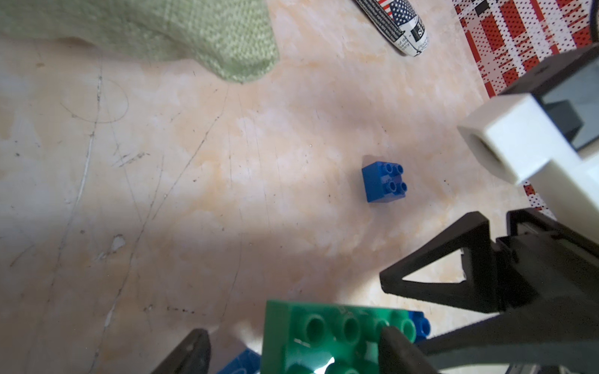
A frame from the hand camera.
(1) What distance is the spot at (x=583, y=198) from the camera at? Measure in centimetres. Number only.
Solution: 10.5
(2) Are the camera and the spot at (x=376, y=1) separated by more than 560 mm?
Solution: No.
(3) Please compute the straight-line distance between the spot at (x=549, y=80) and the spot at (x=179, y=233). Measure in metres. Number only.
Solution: 0.181
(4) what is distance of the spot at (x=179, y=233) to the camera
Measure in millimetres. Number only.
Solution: 141
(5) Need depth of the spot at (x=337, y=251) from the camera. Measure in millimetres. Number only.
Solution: 200
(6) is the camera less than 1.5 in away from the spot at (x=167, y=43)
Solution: No.
